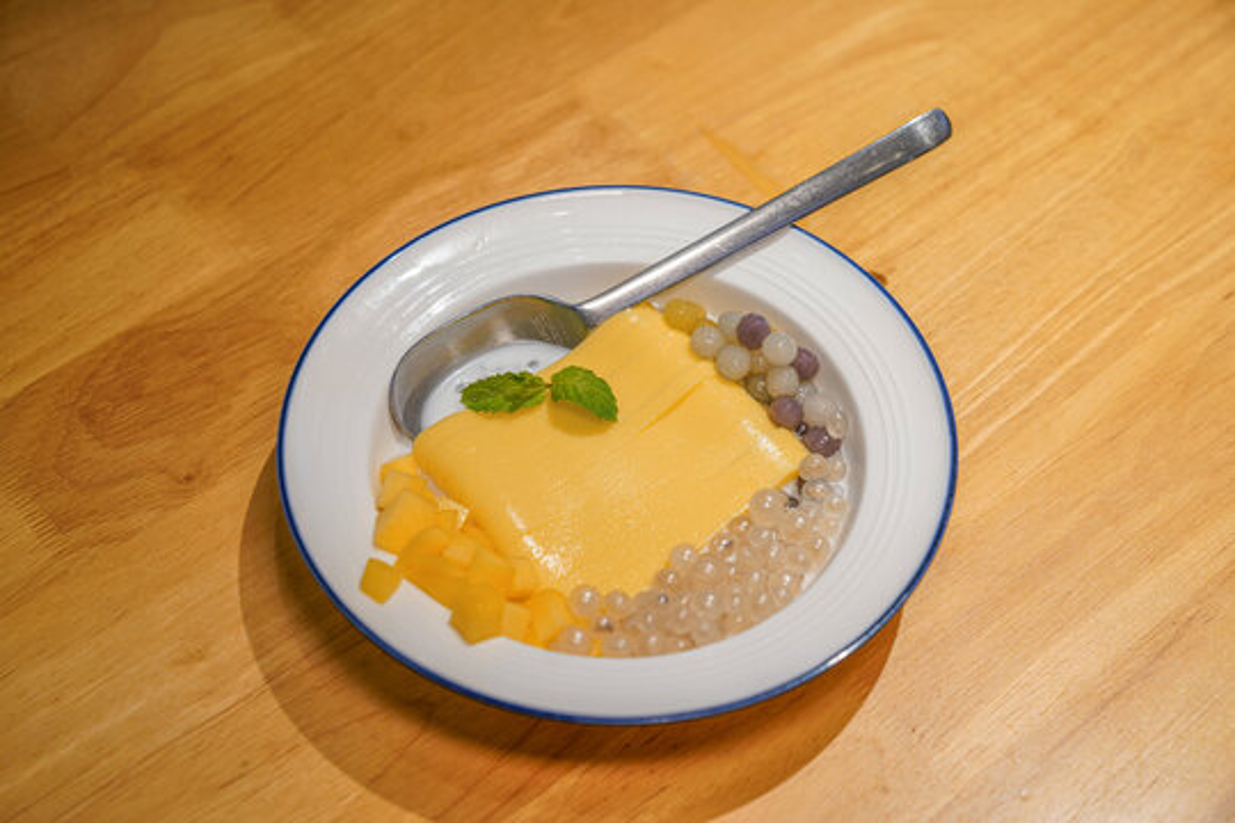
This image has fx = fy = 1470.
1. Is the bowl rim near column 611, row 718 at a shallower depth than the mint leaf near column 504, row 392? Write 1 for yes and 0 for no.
1
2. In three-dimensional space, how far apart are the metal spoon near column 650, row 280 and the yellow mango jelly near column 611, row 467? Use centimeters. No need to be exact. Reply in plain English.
The distance from the metal spoon near column 650, row 280 to the yellow mango jelly near column 611, row 467 is 7 centimeters.
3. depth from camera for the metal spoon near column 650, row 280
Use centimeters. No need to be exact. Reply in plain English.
The depth of the metal spoon near column 650, row 280 is 50 centimeters.
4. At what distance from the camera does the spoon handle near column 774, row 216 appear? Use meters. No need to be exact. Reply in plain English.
The camera is separated from the spoon handle near column 774, row 216 by 0.50 meters.
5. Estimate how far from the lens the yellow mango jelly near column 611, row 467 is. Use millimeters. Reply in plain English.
Measured from the camera, the yellow mango jelly near column 611, row 467 is 468 millimeters away.
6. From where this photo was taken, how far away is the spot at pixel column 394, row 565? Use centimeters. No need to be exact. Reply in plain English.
Measured from the camera, the spot at pixel column 394, row 565 is 43 centimeters away.
